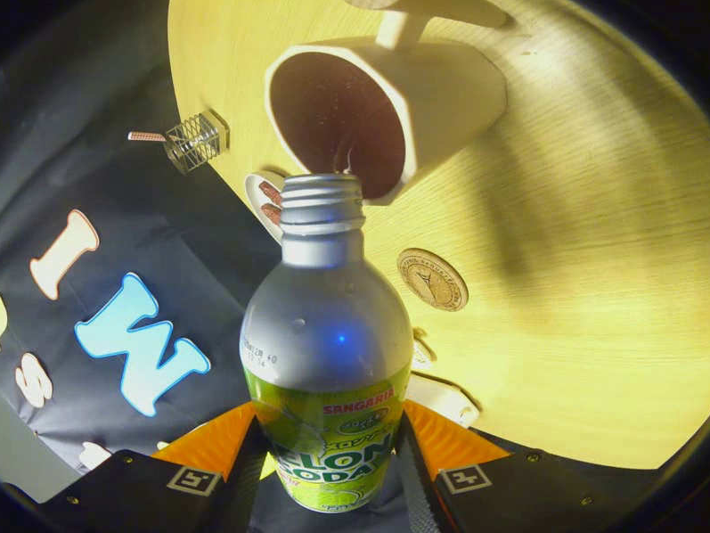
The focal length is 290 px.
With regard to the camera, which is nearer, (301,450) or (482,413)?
(301,450)

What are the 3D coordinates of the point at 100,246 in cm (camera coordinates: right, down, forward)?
(-69.2, -8.3, 57.3)

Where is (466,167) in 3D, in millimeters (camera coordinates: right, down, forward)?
(92, -95, 216)

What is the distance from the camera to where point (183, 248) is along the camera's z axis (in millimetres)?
660

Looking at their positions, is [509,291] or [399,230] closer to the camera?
[509,291]

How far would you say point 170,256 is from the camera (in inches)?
25.39

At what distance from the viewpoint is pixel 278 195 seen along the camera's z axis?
45.8 centimetres

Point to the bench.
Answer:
[600, 268]

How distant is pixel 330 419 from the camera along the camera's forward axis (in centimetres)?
8.4

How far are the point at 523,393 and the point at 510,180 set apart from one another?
359 millimetres

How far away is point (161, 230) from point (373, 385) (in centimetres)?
77.5

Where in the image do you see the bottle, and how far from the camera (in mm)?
(323, 356), 81 mm

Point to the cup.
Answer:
(448, 97)

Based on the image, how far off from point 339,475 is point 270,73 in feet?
0.747

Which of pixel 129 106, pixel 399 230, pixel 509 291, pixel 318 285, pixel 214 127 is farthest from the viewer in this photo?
pixel 129 106

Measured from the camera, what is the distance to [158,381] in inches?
22.52

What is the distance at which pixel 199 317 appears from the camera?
64.3cm

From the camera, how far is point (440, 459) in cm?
8.0

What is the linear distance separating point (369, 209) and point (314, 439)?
0.305m

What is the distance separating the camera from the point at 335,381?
8.1 centimetres
